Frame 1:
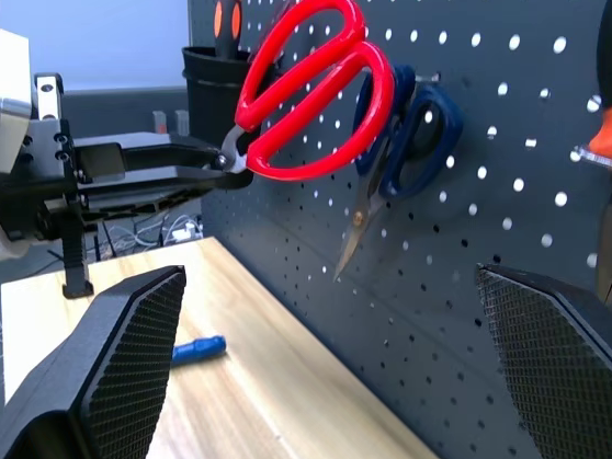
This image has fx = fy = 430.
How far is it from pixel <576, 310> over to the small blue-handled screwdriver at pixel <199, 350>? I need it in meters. 0.393
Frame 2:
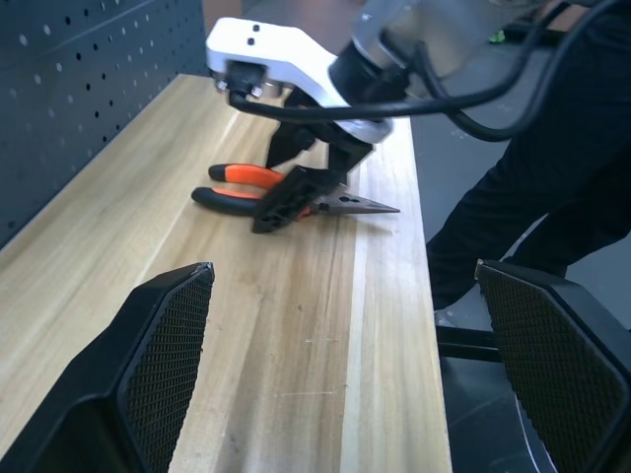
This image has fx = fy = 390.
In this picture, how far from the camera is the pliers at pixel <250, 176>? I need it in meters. 0.325
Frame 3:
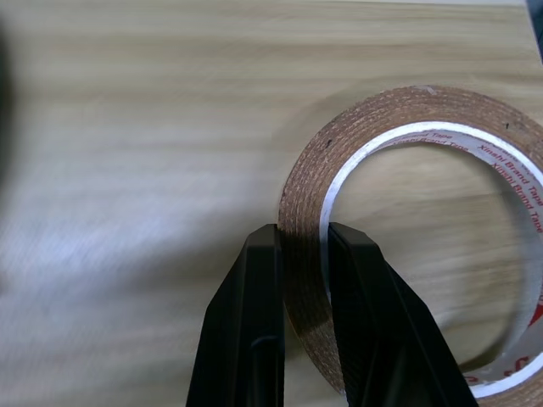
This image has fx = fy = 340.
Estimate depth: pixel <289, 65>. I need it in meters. 0.116
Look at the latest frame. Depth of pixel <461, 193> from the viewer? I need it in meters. 0.115
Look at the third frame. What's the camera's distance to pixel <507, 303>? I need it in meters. 0.111
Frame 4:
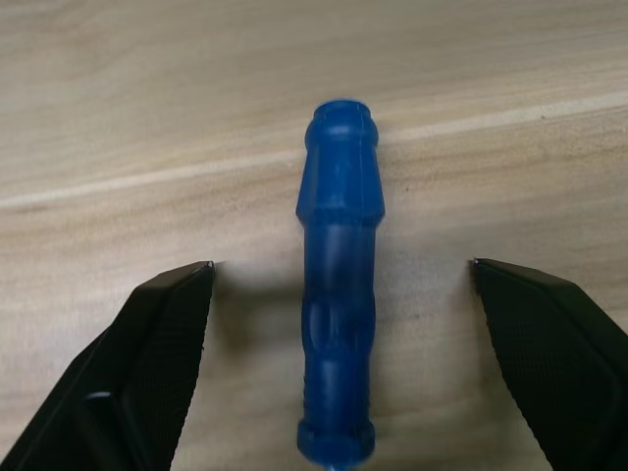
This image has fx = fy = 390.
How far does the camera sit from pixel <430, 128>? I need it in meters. 0.116
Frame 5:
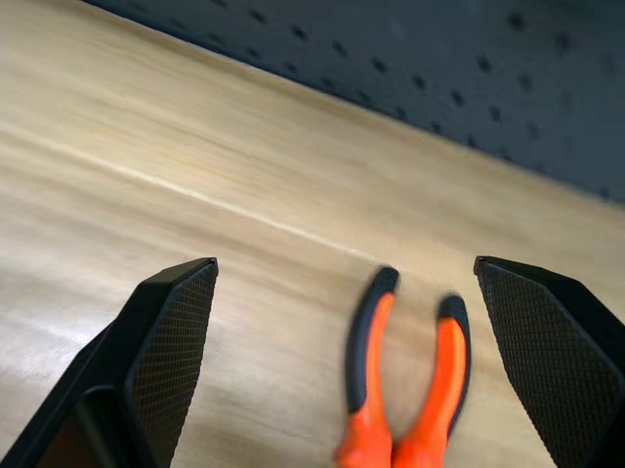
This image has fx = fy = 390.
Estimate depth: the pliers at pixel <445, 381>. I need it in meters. 0.175
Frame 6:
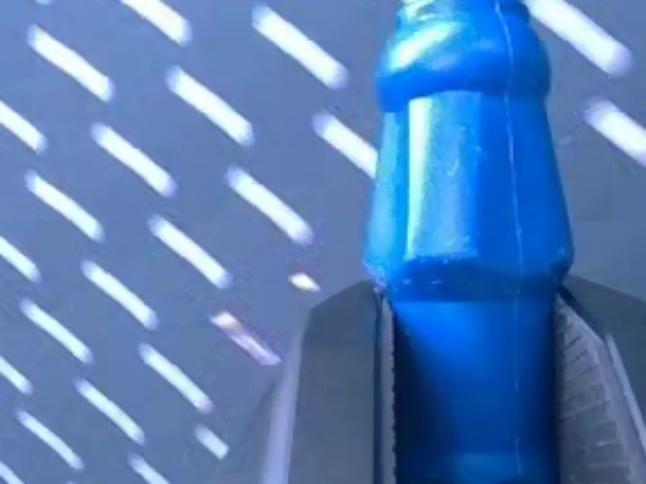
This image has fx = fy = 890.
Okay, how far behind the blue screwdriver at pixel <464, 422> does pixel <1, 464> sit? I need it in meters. 0.142
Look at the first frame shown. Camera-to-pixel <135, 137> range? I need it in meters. 0.228
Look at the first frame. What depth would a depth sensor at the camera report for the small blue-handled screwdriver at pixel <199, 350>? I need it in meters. 0.421
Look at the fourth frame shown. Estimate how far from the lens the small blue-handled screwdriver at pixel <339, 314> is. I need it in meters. 0.091
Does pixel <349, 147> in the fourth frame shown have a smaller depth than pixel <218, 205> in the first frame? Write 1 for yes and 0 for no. 1
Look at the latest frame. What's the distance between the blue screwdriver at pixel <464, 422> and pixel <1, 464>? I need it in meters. 0.174
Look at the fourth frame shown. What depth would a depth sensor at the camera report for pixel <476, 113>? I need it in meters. 0.116
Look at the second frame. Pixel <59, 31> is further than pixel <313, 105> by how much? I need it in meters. 0.063
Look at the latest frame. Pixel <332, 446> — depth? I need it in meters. 0.066
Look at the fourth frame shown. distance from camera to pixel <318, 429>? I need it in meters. 0.088
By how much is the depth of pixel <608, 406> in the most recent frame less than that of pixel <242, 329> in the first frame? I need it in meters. 0.399
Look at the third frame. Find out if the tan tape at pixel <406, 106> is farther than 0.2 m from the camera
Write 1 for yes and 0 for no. 0
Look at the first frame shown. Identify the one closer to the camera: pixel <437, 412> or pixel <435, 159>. pixel <435, 159>
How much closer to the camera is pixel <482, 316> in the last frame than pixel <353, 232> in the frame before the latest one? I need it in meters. 0.124
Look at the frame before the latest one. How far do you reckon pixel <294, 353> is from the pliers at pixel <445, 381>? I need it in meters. 0.070
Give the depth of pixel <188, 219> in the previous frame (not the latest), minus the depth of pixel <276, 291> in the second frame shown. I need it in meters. -0.060
